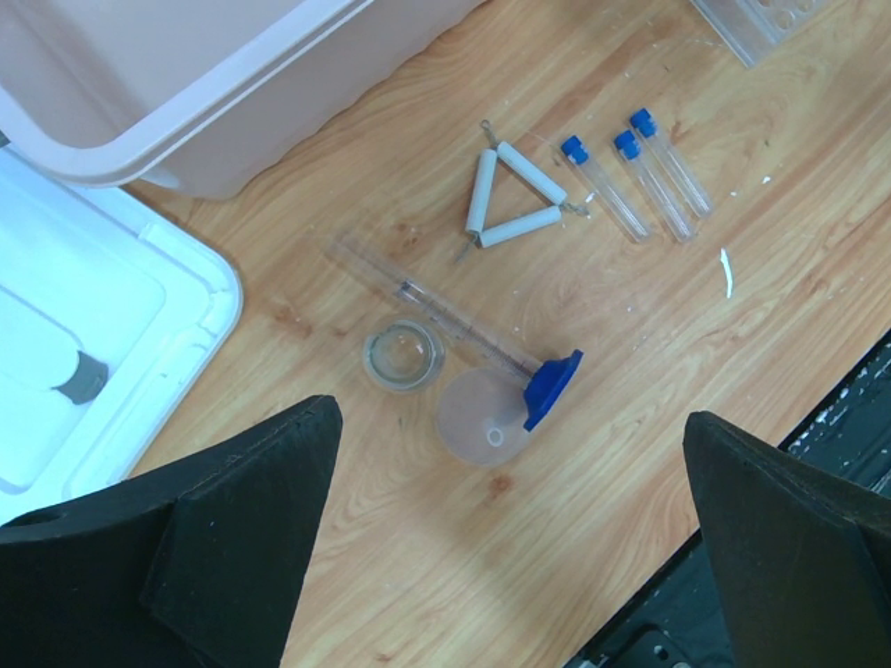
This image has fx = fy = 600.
lateral move to align with the white lid near (56, 274) - 28 centimeters left
the white lid near (56, 274) ahead of fingertips along the approach axis - 17 centimeters
